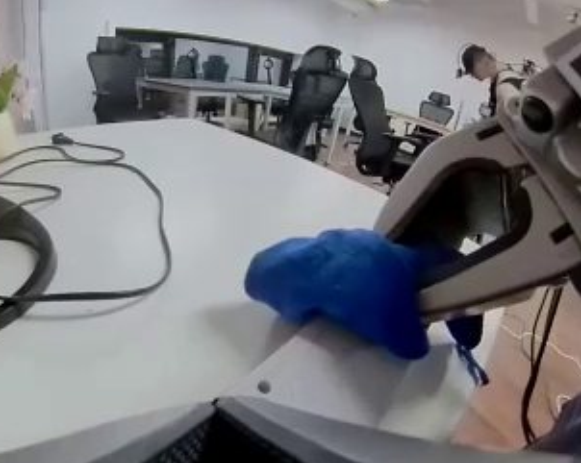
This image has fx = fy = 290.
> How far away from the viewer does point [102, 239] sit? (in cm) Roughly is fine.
22
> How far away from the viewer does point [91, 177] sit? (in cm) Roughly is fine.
32
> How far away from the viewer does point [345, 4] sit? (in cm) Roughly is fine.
467
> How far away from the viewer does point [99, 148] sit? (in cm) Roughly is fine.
42
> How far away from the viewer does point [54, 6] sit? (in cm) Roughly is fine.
211
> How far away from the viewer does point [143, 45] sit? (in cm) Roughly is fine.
309
